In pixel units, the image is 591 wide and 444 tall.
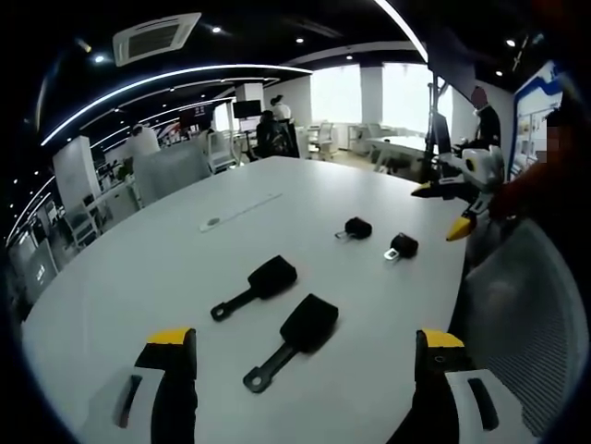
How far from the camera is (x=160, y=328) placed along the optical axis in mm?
241

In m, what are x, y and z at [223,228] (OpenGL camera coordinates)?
(-0.214, 0.019, -0.485)

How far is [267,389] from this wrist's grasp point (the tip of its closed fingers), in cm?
15.1

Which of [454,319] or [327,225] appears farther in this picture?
[327,225]

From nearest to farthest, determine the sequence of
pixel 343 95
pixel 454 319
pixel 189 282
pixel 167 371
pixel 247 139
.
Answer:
pixel 167 371 < pixel 454 319 < pixel 189 282 < pixel 247 139 < pixel 343 95

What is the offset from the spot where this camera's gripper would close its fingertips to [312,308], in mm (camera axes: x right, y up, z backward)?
(6, -37, -133)

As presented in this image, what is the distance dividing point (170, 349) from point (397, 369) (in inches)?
9.71

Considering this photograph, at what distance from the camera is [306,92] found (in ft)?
14.572

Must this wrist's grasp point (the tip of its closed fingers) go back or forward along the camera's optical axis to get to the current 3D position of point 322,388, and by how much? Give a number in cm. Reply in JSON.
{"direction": "forward", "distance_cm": 6.5}

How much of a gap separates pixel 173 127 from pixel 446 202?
254.24 inches

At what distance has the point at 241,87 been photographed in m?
4.407

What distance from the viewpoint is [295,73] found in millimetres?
4174

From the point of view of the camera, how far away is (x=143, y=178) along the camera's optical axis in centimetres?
75.5

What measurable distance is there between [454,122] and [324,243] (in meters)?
4.254

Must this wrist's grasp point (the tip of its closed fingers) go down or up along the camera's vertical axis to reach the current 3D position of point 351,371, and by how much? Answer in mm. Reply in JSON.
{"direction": "down", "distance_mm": 108}

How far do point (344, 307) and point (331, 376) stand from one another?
4.33 inches

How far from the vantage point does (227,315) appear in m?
0.274

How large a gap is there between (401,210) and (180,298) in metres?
0.578

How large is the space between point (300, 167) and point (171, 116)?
638.0 cm

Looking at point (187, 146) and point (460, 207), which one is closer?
point (460, 207)

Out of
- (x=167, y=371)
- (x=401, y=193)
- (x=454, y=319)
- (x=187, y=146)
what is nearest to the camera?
(x=167, y=371)

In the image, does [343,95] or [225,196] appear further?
[343,95]

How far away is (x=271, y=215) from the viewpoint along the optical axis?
0.520 meters

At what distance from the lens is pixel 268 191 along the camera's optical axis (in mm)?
669

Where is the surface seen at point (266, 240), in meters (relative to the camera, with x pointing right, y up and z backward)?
(-0.087, -0.008, -0.432)

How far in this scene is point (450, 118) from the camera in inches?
100.30

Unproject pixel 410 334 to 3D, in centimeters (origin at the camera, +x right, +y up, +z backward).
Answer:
(14.9, -13.9, -22.4)
